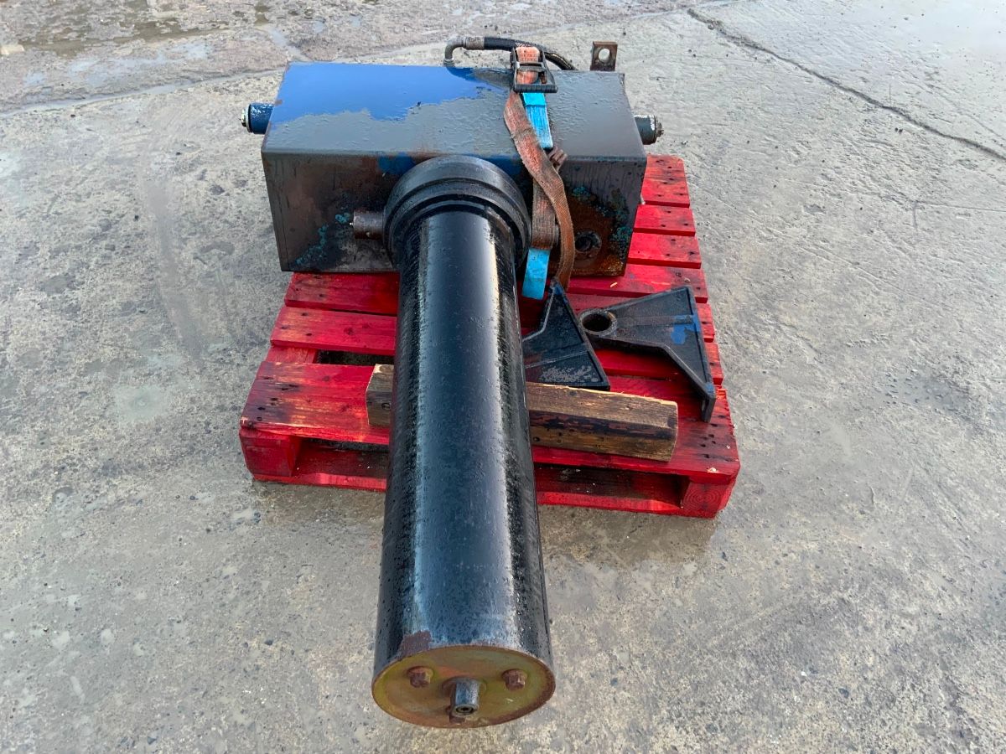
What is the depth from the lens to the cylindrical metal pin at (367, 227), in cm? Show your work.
Edge pixels: (351, 225), (384, 225)
Actual span parallel to the image plane ≈ 7.3 cm
Apparent span = 384 - 351 = 33 px
Focal length ≈ 840 px
Depth = focal length × actual span / apparent span = 840 × 7.3 / 33 = 185.8 cm
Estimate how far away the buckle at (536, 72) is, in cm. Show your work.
Edge pixels: (533, 46), (533, 92)
Actual span parallel to the image plane ≈ 11.0 cm
Apparent span = 92 - 46 = 46 px
Depth = focal length × actual span / apparent span = 840 × 11.0 / 46 = 200.9 cm
